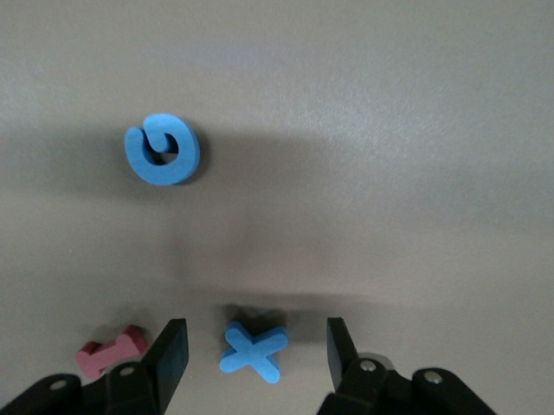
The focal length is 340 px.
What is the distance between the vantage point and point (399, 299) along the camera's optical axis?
17.0 centimetres

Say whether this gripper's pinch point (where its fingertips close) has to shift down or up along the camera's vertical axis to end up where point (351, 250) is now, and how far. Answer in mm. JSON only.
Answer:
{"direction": "up", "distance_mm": 39}

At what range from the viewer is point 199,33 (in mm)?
148

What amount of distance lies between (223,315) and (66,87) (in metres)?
0.131

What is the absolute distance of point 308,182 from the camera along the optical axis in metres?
0.160

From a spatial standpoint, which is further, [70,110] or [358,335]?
[358,335]

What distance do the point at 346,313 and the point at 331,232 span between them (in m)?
0.044

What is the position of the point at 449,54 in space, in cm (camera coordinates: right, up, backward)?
(7.7, 7.0, -15.0)

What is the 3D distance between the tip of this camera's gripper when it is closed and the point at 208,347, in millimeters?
31

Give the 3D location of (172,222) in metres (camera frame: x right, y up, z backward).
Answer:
(-0.052, -0.007, -0.162)

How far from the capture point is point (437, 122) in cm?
15.5

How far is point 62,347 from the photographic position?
0.173 meters

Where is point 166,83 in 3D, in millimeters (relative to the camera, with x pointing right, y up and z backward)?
(-51, 57, -151)

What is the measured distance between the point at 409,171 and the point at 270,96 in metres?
0.074

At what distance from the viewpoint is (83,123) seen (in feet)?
0.505

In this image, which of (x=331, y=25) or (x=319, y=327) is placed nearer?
(x=331, y=25)

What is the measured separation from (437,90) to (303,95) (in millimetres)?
62

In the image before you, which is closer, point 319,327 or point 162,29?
point 162,29

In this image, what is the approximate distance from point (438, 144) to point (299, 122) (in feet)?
0.218

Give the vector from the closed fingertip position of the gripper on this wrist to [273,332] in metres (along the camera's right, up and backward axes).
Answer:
(0.008, -0.003, -0.005)

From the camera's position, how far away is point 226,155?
15.7cm

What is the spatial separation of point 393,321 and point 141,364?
0.397 ft

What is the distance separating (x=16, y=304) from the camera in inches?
6.66

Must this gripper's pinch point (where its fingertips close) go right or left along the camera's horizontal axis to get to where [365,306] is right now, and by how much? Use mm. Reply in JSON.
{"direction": "right", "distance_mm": 55}

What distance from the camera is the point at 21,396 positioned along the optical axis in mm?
98
